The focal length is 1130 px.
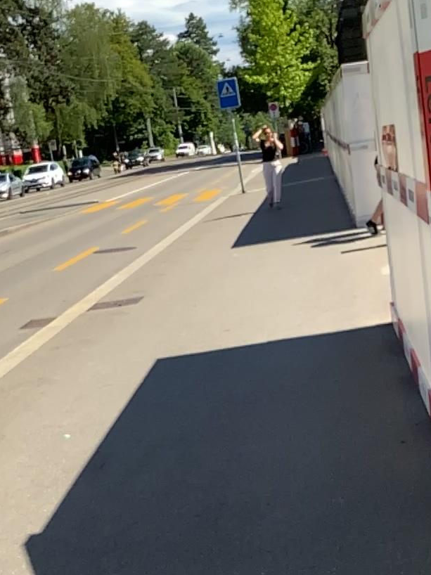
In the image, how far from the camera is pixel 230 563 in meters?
3.88

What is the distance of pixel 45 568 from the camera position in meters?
4.09

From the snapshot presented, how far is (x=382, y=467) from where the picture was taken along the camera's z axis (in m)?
4.71

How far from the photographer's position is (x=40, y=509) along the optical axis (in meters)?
4.96
